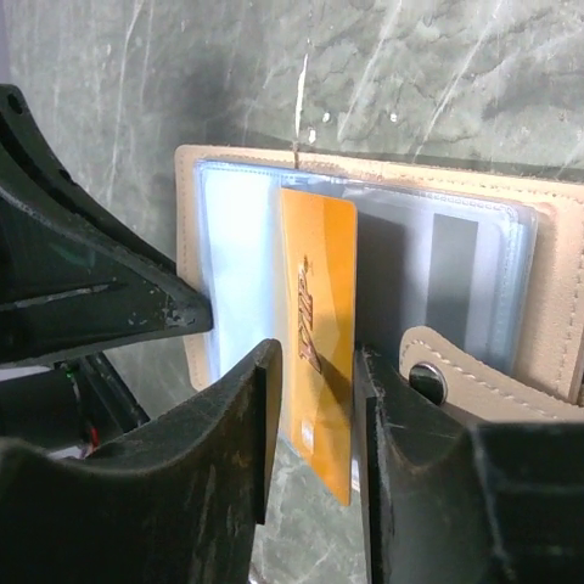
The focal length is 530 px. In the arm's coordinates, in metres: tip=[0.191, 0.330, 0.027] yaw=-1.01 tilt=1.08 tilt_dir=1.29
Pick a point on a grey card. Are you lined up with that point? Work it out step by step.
Grey card: pixel (451, 274)
Spot straight below the gripper: (323, 354)
Error right in the image ≈ 0.038 m
Error up in the image ≈ 0.025 m
Image right, in the arm's axes = (cos(yaw), sin(yaw)) = (cos(-1.01), sin(-1.01)) = (0.532, -0.847)
Image up, in the arm's axes = (-sin(yaw), cos(yaw)) = (0.847, 0.532)
Move = error right × image right + error up × image up = 0.038 × (0.532, -0.847) + 0.025 × (0.847, 0.532) = (0.041, -0.019) m
New position = tip + move = (0.191, 0.330) + (0.041, -0.019) = (0.232, 0.311) m
Distance to move = √(0.041² + (-0.019)²) = 0.045 m
Lined up (within 0.02 m)? 0.045 ≥ 0.02, so no
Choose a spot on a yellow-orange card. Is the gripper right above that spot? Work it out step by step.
Yellow-orange card: pixel (318, 280)
Spot straight below the gripper: (323, 354)
Error right in the image ≈ 0.000 m
Error up in the image ≈ 0.020 m
Image right, in the arm's axes = (cos(yaw), sin(yaw)) = (cos(-1.01), sin(-1.01)) = (0.532, -0.847)
Image up, in the arm's axes = (-sin(yaw), cos(yaw)) = (0.847, 0.532)
Move = error right × image right + error up × image up = 0.000 × (0.532, -0.847) + 0.020 × (0.847, 0.532) = (0.017, 0.011) m
New position = tip + move = (0.191, 0.330) + (0.017, 0.011) = (0.208, 0.341) m
Distance to move = √(0.017² + 0.011²) = 0.02025 m
Lined up (within 0.02 m)? 0.02025 ≥ 0.02, so no
